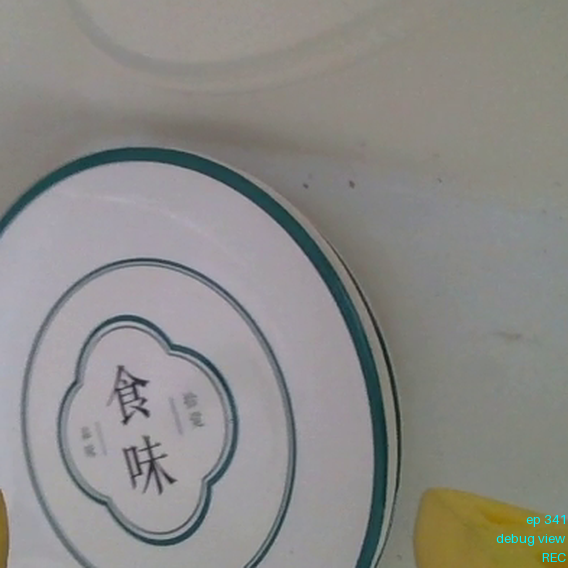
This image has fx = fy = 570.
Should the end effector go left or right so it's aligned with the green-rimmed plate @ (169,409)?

left

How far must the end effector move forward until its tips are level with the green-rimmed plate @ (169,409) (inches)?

3.2

